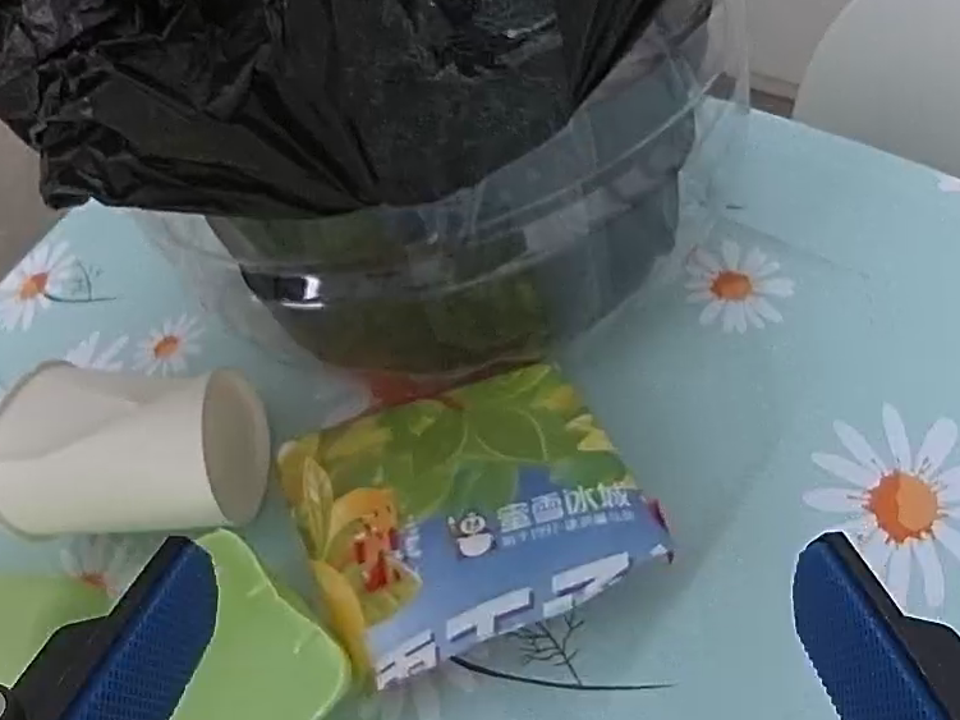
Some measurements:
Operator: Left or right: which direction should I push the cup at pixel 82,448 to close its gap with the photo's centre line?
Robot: right
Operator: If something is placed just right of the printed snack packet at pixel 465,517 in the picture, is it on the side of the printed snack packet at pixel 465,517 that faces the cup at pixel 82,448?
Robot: no
